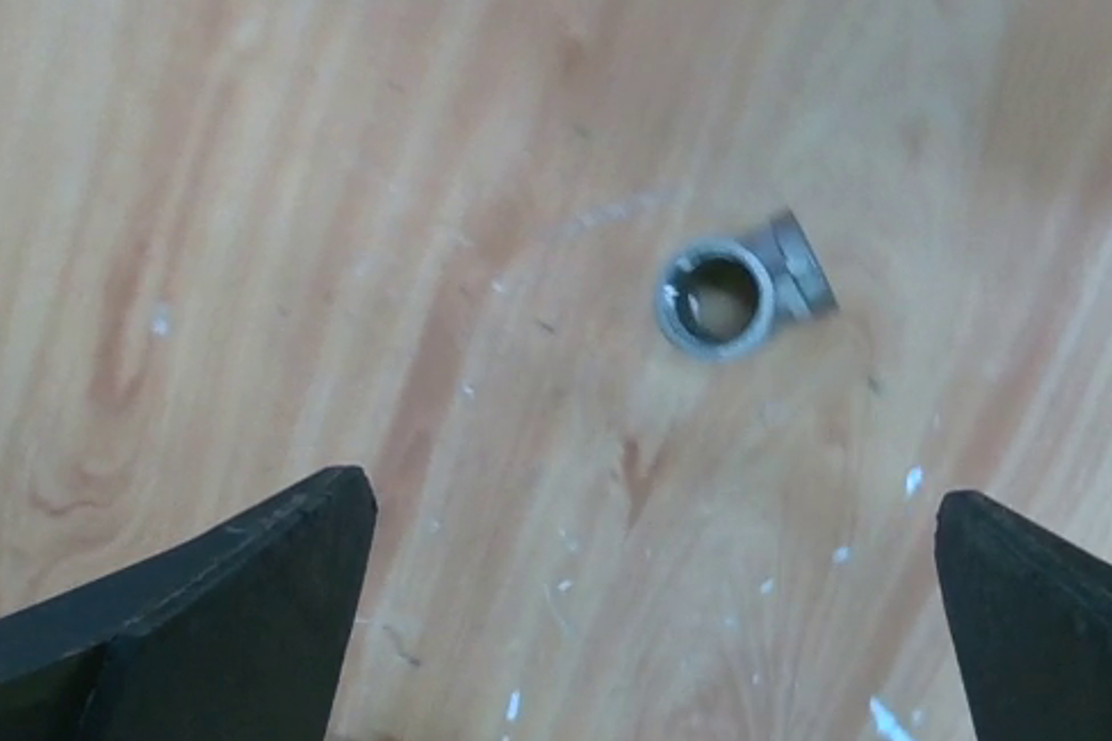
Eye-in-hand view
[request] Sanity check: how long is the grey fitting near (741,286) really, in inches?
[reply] 1.7 inches
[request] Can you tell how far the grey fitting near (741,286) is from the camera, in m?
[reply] 0.253 meters
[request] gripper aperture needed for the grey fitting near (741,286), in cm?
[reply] 3.0 centimeters
